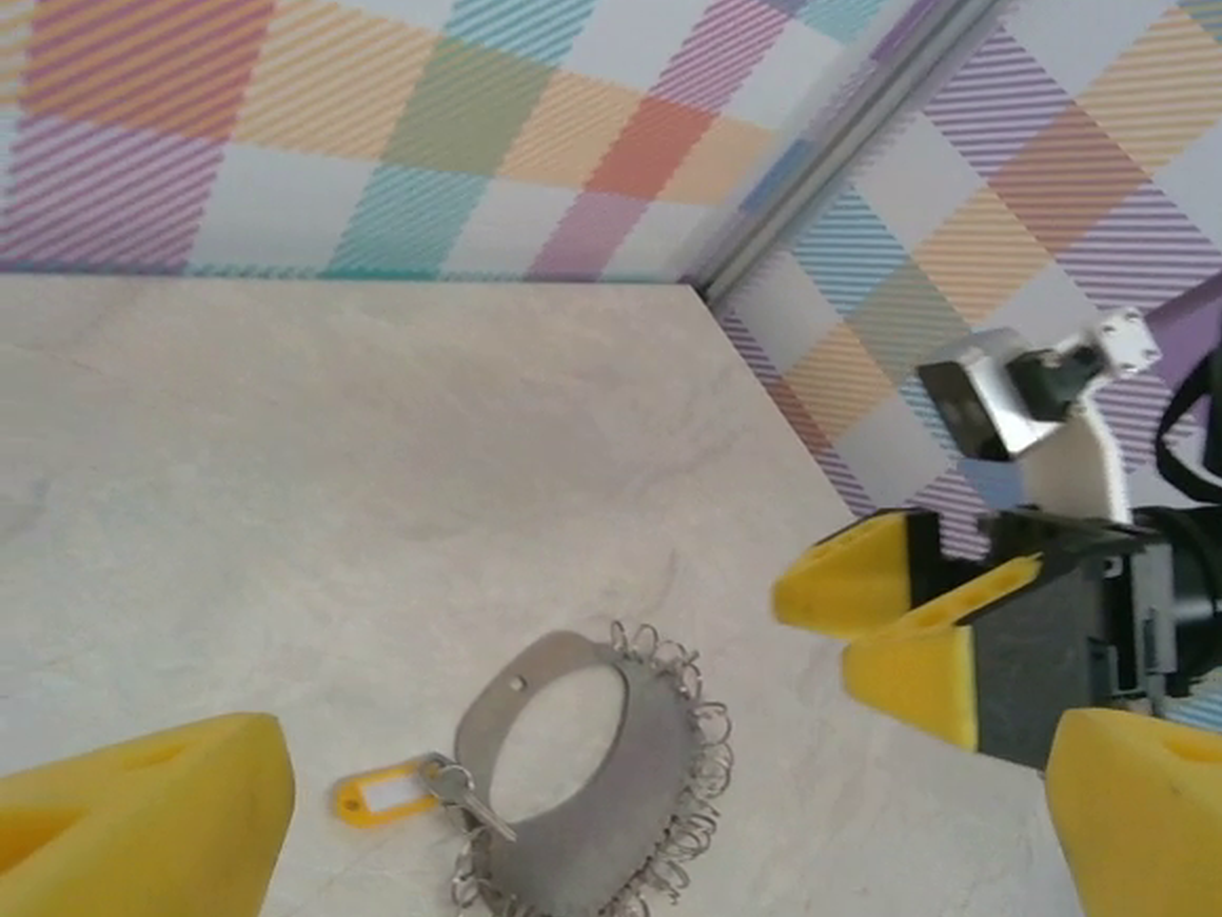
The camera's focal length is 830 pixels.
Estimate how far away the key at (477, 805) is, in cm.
37.4
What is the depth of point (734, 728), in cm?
49.8
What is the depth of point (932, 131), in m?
0.726
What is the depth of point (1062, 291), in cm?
68.1
